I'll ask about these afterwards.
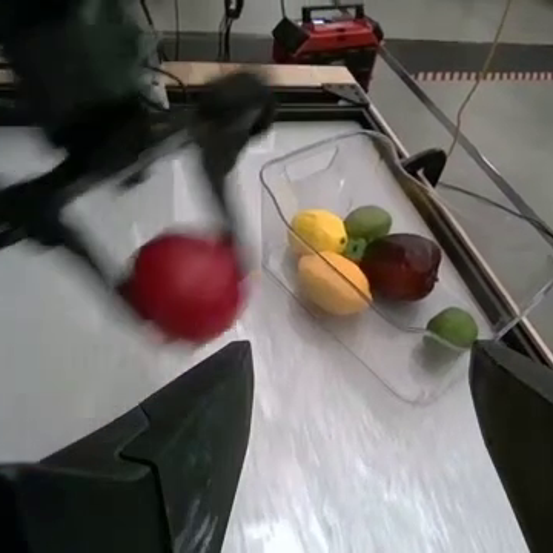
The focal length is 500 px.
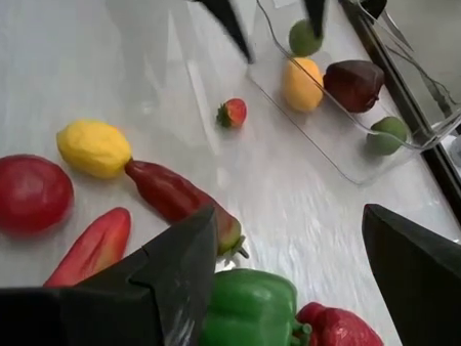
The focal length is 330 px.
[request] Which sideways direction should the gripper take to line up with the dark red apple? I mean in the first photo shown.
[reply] Right
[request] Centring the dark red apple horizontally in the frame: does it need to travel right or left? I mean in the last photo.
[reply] Right
